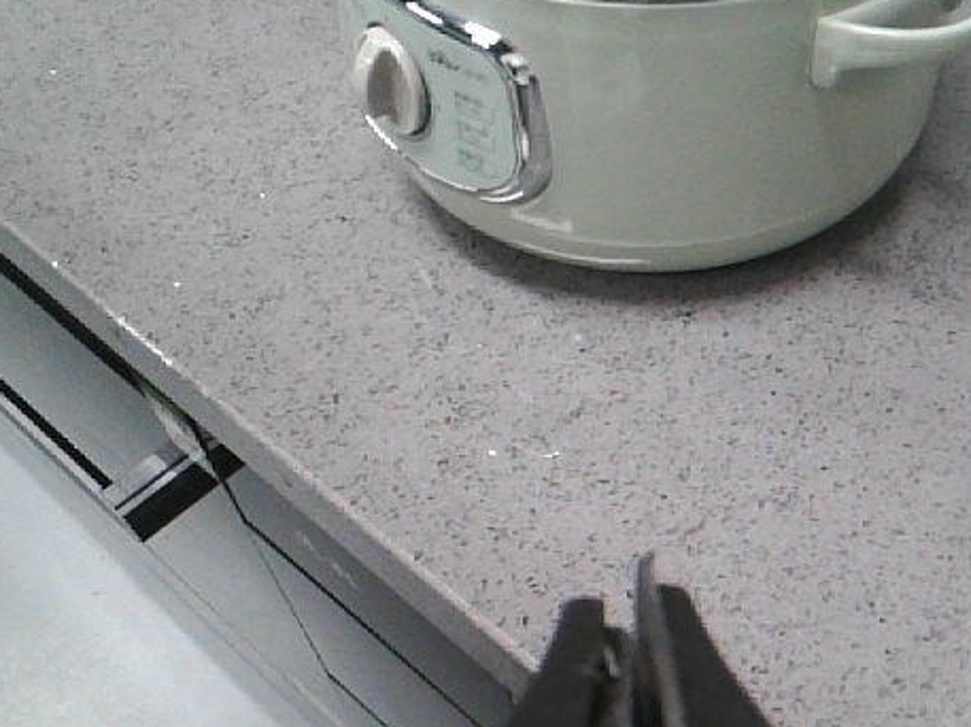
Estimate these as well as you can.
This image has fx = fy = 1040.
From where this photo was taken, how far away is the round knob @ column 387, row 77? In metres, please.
The depth is 0.370 m.
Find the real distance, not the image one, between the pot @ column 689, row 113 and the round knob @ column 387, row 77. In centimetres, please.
Roughly 10.9 cm in a straight line.
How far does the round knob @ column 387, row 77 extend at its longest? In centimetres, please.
3.9 cm or so.
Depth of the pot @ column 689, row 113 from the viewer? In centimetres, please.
Close to 34.8 cm.
